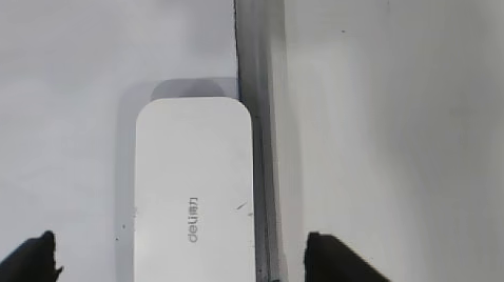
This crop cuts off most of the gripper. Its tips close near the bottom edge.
Work out how far the gripper fingertips are from the blackboard at (195,160).

Measured from the fingertips, the blackboard at (195,160) is 15.2 centimetres away.

Distance of the eraser at (192,226) from the gripper fingertips?

The gap between the jaw tips and the eraser at (192,226) is about 14.3 centimetres.

